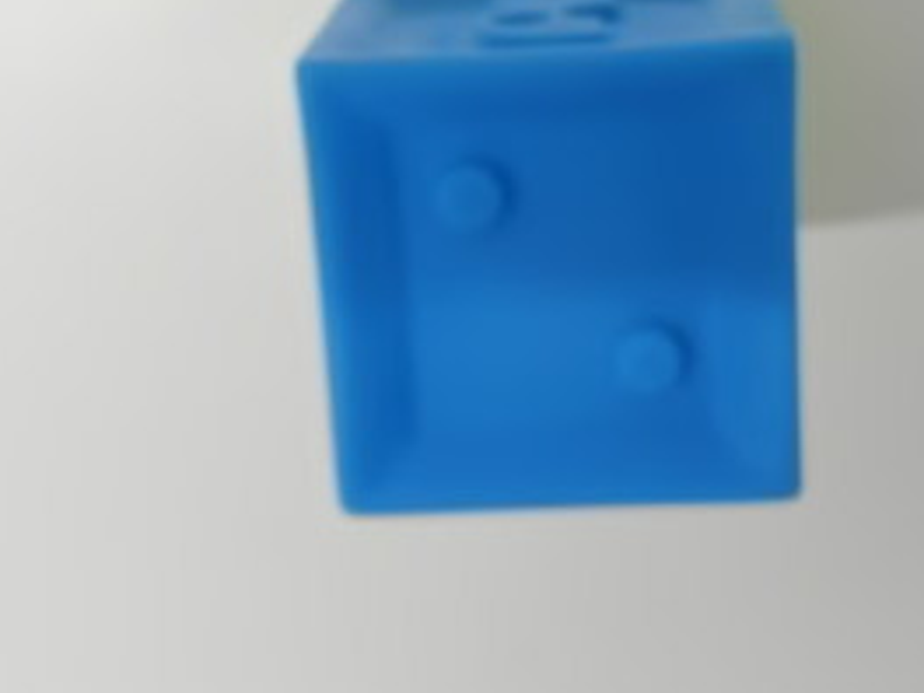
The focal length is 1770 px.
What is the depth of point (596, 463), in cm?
20.0
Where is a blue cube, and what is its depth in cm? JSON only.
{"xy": [551, 155], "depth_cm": 19.2}
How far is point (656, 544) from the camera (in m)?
0.316
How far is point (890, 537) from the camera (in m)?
0.315
